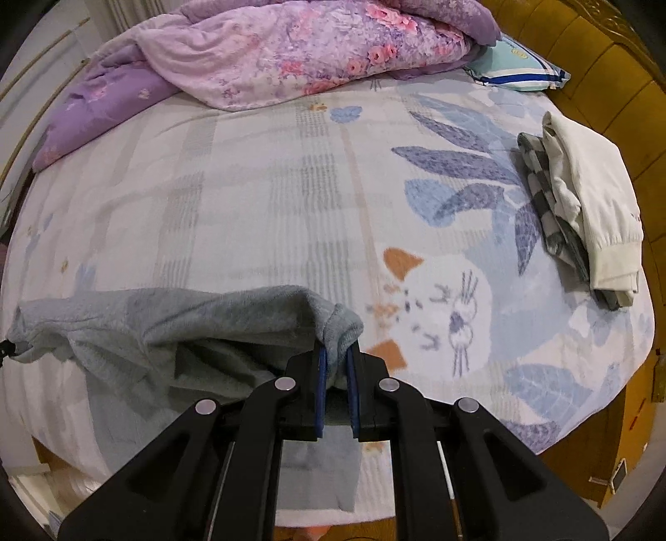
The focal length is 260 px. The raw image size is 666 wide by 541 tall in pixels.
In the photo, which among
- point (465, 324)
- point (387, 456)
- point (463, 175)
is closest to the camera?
point (387, 456)

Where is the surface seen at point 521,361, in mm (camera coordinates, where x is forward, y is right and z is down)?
(275, 264, 127)

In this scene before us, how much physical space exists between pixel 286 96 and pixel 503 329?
0.548 meters

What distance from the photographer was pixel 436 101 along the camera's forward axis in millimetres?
436

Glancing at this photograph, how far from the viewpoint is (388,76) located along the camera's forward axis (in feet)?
1.509

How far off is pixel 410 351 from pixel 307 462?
18.2cm

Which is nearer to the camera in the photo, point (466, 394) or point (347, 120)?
point (466, 394)

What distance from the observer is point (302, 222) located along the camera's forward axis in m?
0.332

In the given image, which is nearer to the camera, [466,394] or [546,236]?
[466,394]

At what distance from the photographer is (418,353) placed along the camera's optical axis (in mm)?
285

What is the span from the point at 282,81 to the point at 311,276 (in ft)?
1.276

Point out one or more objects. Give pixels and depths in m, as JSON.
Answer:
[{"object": "bed", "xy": [258, 200], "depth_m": 0.347}, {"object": "purple quilt", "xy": [267, 58], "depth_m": 0.387}]

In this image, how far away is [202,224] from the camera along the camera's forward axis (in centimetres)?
33.3

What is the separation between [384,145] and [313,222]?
0.625 feet

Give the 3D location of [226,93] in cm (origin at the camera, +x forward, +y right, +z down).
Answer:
(41.1, -22.5, -37.6)

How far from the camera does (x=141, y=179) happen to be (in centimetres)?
37.1

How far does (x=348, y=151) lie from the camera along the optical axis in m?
0.381
